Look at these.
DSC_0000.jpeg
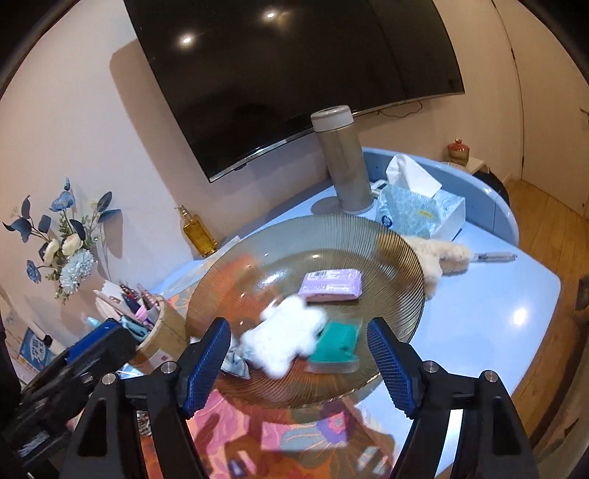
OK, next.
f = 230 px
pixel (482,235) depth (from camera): 11.0 in.
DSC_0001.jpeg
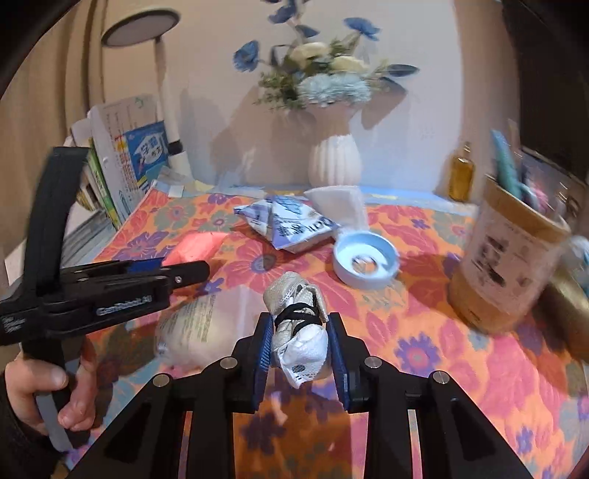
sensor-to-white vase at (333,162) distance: 12.9 in.
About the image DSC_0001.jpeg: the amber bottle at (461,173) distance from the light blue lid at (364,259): 12.9 in.
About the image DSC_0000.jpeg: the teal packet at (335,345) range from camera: 8.4 in.
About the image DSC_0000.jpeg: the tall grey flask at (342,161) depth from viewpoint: 14.2 in.
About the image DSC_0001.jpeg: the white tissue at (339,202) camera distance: 9.8 in.
